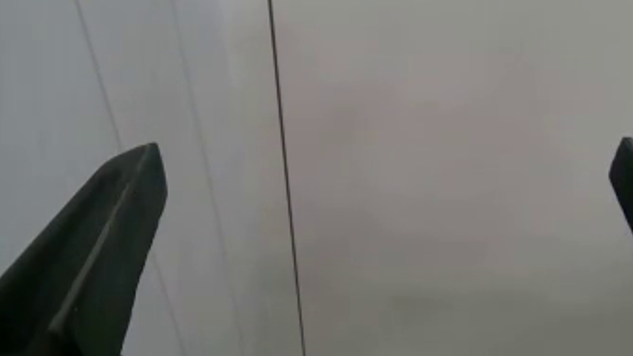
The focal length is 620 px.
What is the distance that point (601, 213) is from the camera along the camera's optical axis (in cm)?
53.7

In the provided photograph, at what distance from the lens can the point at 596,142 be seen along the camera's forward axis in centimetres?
48.7

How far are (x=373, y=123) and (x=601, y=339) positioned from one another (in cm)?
39.3

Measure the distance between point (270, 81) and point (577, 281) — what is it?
1.210 feet

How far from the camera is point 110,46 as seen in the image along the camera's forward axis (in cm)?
25.3

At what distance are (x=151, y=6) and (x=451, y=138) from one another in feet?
0.907

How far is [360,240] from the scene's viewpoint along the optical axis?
0.576 meters

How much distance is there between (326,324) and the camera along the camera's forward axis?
2.184ft

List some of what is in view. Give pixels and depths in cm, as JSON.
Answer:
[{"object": "white cabinet door", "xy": [500, 127], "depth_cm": 48.4}]

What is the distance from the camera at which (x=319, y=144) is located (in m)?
0.503

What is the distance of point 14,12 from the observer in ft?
0.614

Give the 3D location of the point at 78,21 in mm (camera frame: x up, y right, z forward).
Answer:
(56, -85, 225)

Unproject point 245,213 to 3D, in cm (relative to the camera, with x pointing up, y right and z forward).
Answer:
(-3.0, -5.8, 52.5)

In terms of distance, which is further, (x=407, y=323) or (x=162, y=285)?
(x=407, y=323)

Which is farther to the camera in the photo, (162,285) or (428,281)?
(428,281)

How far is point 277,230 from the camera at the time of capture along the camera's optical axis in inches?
22.37

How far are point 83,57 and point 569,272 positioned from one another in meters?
0.509

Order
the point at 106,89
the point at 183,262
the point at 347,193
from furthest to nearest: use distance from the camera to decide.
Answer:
1. the point at 347,193
2. the point at 183,262
3. the point at 106,89
